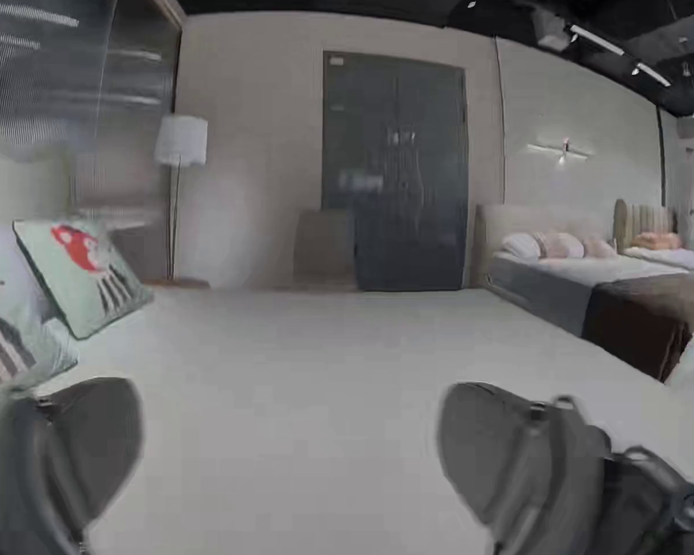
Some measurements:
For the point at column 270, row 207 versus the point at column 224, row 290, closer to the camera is the point at column 224, row 290.
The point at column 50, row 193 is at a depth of ninety-four centimetres.
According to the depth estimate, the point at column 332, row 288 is one hundred eighty-six centimetres from the camera.
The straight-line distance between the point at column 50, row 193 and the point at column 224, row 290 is eighty-nine centimetres.
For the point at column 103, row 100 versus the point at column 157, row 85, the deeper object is the point at column 157, row 85.
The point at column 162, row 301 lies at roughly one hundred eight centimetres from the camera.
